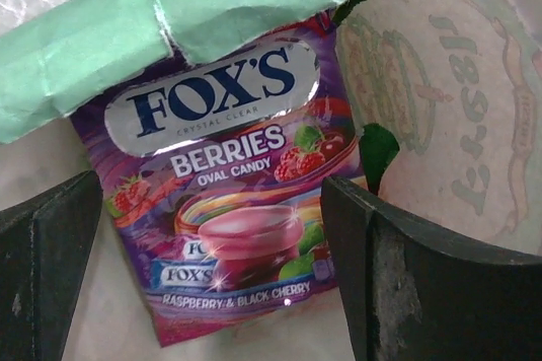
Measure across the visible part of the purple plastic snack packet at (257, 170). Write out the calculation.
Real span: about 12.4 cm
Endpoints: (114, 221), (355, 136)
Span in the image = sqrt((355 - 114)^2 + (221 - 136)^2) = 256 px
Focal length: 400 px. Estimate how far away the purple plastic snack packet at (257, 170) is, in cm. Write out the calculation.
Depth = focal length * real span / span in the image = 400 * 12.4 / 256 = 19.4 cm
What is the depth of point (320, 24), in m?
0.174
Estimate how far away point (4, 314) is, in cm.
8.2
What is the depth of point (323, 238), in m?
0.200
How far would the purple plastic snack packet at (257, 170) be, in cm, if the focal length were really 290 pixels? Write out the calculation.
Depth = focal length * real span / span in the image = 290 * 12.4 / 256 = 14.0 cm
